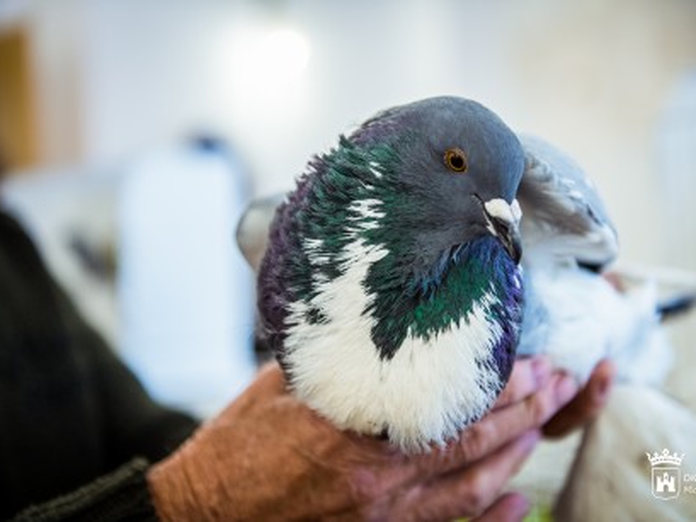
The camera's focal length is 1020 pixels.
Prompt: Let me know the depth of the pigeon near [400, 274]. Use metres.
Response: I'd say 0.503 metres.

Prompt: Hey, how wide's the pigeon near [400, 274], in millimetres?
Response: Maybe 141 millimetres.

